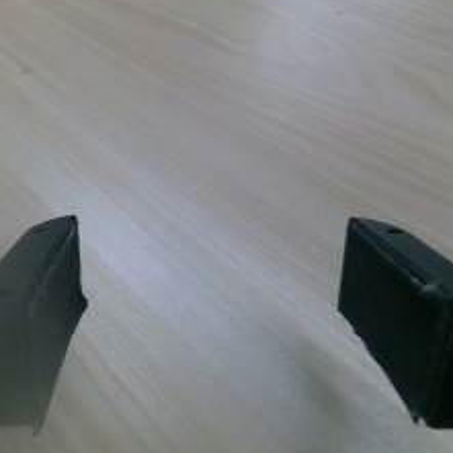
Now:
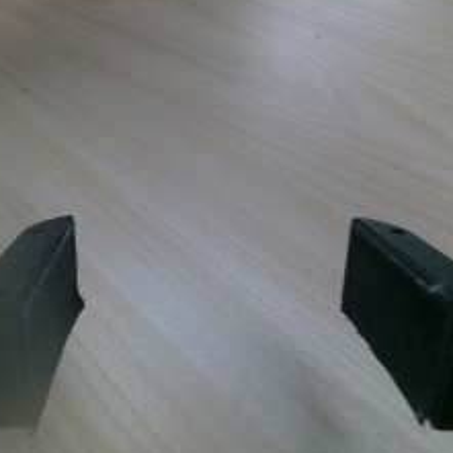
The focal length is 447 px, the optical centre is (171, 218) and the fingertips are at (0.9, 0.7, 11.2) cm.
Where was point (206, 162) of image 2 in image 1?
[221, 148]
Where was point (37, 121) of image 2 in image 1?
[40, 103]
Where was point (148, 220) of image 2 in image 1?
[159, 209]
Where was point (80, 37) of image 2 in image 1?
[86, 14]
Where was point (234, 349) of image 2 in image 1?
[254, 349]
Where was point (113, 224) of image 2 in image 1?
[122, 213]
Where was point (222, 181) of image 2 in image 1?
[238, 168]
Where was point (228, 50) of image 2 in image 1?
[244, 28]
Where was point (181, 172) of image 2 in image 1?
[195, 158]
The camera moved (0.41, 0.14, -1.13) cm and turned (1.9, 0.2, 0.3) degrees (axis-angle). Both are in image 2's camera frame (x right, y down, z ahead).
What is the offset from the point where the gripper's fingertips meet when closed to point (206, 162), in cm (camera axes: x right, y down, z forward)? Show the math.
Match in image 1: (221, 148)
Lens distortion: small
Without the rotation = (221, 148) rotated by (-1.9, -0.2, -0.3) degrees = (219, 163)
Disparity in x = 219 - 206 = 13 px
Pixels from centre = 219 - 171 = 48 px
Depth = (focal length · move right - pixels from centre · move ahead) / disparity = (447 · 0.41 - 48 · (-1.13)) / 13 = (183.27 - (-54.24)) / 13 = 237.51 / 13 = 18.3 cm
Right of the camera = (x - centre x) · depth / focal length = (206 - 171) · 18.3 / 447 = 1.4 cm
Down from the camera = (y - centre y) · depth / focal length = (162 - 218) · 18.3 / 447 = -2.3 cm
From the fingertips = (right, down, depth) - fingertips = (1.4, -2.3, 18.3) - (0.9, 0.7, 11.2) = (0.5, -3.0, 7.1) cm
Between the fingers? no
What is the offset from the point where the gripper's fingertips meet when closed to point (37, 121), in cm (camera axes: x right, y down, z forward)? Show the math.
Match in image 1: (40, 103)
Lens distortion: small
Without the rotation = (40, 103) rotated by (-1.9, -0.2, -0.3) degrees = (39, 119)
Disparity in x = 39 - 37 = 2 px, too small to triangulate
Depth by eye ≈ 22.5 cm
Right of the camera = (x - centre x) · depth / focal length = (37 - 171) · 22.5 / 447 = -6.7 cm
Down from the camera = (y - centre y) · depth / focal length = (121 - 218) · 22.5 / 447 = -4.9 cm
From the fingertips = (right, down, depth) - fingertips = (-6.7, -4.9, 22.5) - (0.9, 0.7, 11.2) = (-7.6, -5.6, 11.3) cm
Between the fingers? no
